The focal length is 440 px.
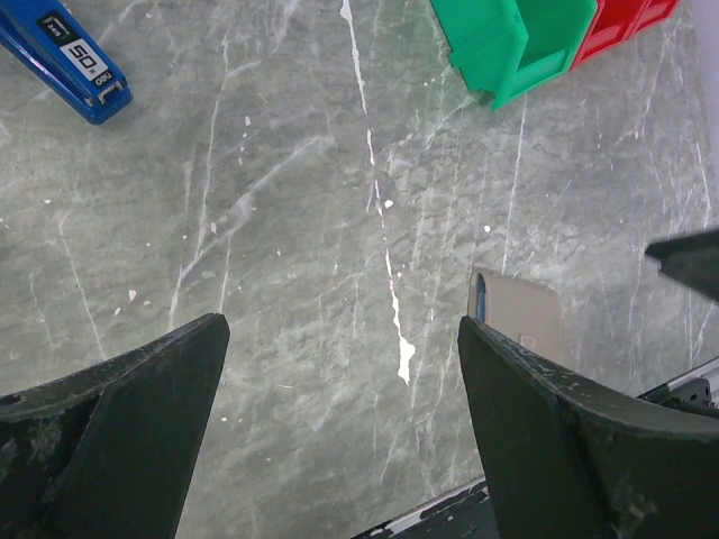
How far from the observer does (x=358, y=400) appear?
34.7 cm

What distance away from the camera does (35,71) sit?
25.4 cm

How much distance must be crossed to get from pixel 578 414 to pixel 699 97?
790 millimetres

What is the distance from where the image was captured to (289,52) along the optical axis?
0.34m

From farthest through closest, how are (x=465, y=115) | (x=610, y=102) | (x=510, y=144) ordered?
(x=610, y=102)
(x=510, y=144)
(x=465, y=115)

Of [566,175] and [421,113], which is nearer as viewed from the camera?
[421,113]

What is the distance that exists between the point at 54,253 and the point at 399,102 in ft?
0.93

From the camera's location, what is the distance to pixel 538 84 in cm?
43.3

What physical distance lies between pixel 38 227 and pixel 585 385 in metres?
0.29

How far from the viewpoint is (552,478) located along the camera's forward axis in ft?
0.28

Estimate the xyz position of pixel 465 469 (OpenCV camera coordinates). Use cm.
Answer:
(9.6, 17.8, 39.3)

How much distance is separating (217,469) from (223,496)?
1.9 centimetres

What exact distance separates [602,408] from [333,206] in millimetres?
288

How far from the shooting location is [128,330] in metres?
0.27

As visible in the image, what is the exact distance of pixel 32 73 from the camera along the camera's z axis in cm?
25.8

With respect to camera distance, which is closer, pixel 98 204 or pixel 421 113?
pixel 98 204

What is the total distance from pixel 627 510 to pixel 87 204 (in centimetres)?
29.9

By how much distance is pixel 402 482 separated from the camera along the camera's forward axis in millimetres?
362

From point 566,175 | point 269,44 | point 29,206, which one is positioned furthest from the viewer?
point 566,175

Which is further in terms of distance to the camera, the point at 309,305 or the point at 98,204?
the point at 309,305

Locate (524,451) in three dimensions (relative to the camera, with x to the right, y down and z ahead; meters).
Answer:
(0.037, 0.040, 0.098)

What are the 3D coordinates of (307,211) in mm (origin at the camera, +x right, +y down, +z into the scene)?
(-39, -46, 336)

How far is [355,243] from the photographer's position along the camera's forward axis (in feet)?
1.16
